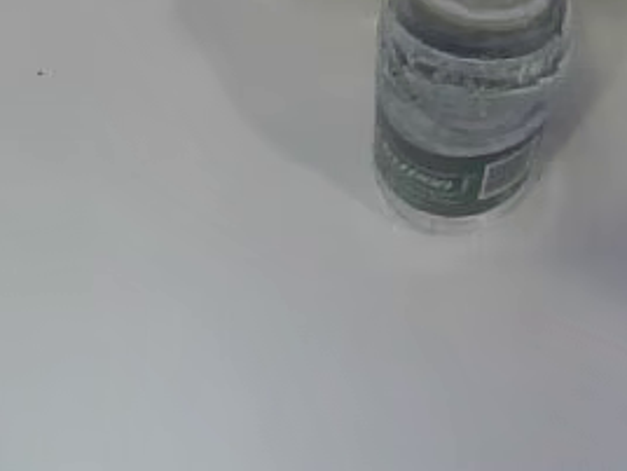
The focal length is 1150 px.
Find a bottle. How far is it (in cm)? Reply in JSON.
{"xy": [473, 24], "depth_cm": 31.6}
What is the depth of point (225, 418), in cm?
44.1
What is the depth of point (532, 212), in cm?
44.6
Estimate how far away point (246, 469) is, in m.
0.435
